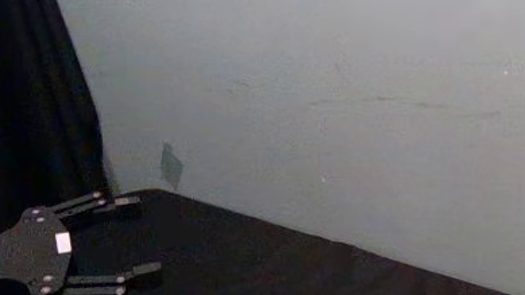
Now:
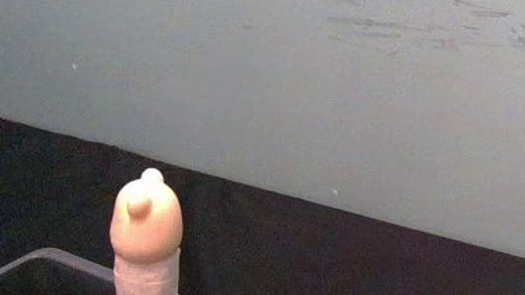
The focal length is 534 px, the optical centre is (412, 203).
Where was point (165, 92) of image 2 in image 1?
[398, 200]
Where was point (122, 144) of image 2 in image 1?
[360, 244]
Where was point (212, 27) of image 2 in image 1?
[442, 146]
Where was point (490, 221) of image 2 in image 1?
out of view
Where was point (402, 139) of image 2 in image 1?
out of view
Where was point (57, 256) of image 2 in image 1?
out of view
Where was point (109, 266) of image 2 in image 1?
out of view
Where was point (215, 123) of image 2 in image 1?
[442, 227]
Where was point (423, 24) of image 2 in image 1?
out of view
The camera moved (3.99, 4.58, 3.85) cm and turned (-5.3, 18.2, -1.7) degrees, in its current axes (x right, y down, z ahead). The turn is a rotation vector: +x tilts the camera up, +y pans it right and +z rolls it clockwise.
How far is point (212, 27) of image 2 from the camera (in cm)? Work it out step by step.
Match in image 1: (442, 146)
Lens distortion: small
With the camera's turn undone = (442, 146) rotated by (5.3, -18.2, 1.7) degrees = (271, 91)
Disparity in y = 91 − 27 = 64 px
Pixels from centre = 91 − 203 = -112 px
Depth = (focal length × move down − pixels from centre × move ahead) / disparity = (534 × 4.58 − (-112) × 3.85) / 64 = (2445.72 − (-431.2)) / 64 = 2876.92 / 64 = 45.0 cm
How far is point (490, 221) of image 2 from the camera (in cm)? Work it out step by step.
Match in image 1: out of view, so can't triangulate
Depth by eye ≈ 42.7 cm
